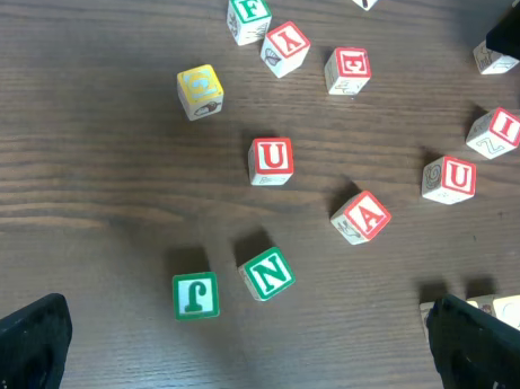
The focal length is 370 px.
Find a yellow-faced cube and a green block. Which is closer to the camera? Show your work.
Yellow-faced cube: pixel (196, 80), depth ≈ 29.7 cm
Green block: pixel (194, 285), depth ≈ 25.3 cm
Compare the depths: 25.3 < 29.7
Answer: green block
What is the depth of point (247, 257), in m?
0.294
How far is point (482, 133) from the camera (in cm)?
33.2
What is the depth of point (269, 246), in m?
0.298
